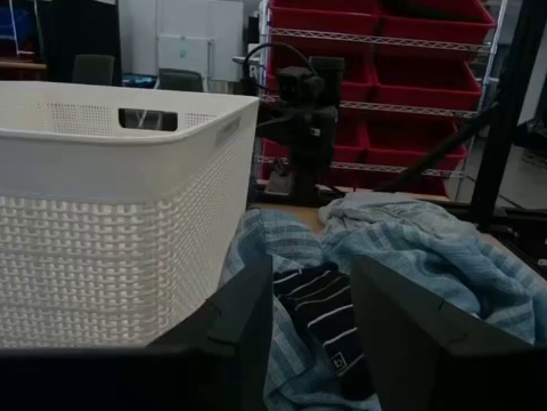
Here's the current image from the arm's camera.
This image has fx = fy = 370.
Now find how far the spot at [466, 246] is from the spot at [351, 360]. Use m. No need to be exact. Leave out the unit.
0.20

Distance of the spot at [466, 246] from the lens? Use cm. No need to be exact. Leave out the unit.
37

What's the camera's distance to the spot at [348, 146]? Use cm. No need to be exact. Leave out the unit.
212

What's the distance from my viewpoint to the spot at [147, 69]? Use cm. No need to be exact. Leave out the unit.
496

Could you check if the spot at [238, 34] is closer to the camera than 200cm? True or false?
False.

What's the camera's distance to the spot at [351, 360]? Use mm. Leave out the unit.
242

